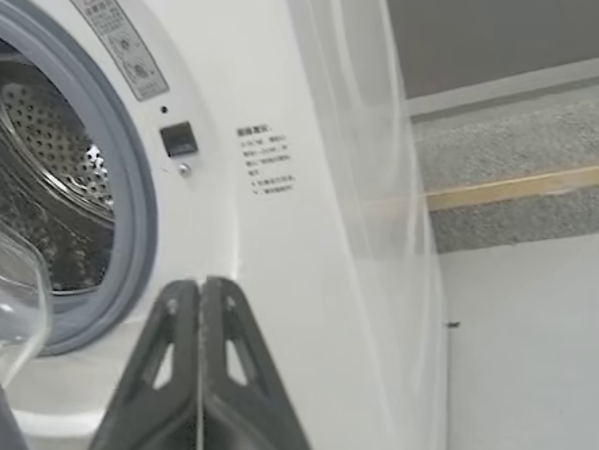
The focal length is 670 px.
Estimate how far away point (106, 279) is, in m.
0.53
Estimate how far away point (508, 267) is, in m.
1.02
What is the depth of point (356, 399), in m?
0.49
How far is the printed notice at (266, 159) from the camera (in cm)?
43.1
